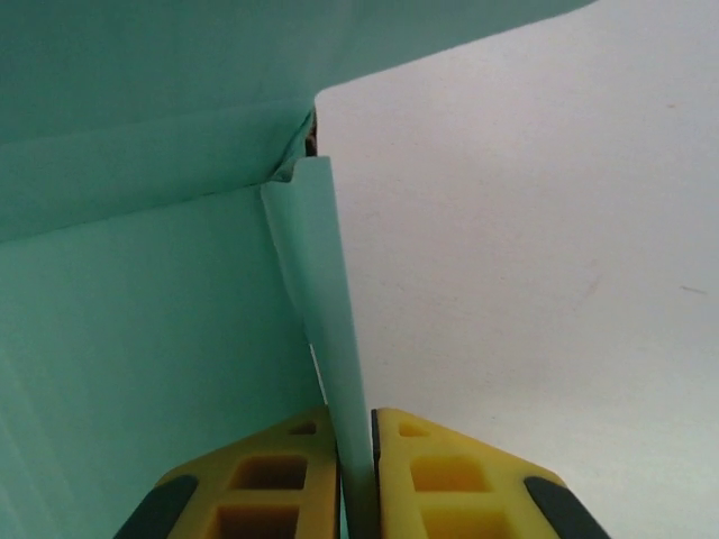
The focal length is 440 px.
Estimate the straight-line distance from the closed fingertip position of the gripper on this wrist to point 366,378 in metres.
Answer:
0.024

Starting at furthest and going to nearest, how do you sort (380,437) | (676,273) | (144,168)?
(676,273) > (144,168) > (380,437)

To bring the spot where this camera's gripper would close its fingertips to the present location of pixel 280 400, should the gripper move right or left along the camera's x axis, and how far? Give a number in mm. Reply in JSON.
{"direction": "left", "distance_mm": 22}

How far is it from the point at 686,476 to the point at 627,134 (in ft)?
0.332

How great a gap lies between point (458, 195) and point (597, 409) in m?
0.073

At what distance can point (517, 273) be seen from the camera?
0.120 m

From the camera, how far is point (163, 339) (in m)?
0.107

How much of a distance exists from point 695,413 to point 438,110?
11.5 centimetres

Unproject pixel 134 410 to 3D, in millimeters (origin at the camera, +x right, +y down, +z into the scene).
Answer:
(-56, 35, 107)

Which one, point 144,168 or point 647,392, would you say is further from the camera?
point 647,392

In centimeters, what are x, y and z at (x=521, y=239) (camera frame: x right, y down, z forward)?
(4.4, -0.8, 11.9)

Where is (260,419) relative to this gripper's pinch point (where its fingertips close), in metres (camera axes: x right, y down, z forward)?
(-0.027, 0.003, 0.017)

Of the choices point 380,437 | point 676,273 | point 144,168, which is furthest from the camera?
point 676,273

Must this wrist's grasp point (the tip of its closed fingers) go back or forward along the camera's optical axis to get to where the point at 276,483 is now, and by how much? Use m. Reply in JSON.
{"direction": "back", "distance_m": 0.020}

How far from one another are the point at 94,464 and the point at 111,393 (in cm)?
1.8

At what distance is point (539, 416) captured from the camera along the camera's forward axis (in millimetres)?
122

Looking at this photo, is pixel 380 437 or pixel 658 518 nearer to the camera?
pixel 380 437

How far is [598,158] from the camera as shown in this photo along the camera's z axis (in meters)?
0.121

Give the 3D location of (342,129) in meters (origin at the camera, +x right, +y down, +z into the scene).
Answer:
(-0.005, -0.036, 0.113)

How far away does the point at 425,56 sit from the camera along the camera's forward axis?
0.375 feet

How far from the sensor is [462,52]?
0.116 meters

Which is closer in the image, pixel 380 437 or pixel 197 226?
pixel 380 437

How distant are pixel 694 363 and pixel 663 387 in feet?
0.039

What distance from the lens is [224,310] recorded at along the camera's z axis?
0.109 metres

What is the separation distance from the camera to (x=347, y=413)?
0.073m

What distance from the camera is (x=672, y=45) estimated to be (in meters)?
0.122
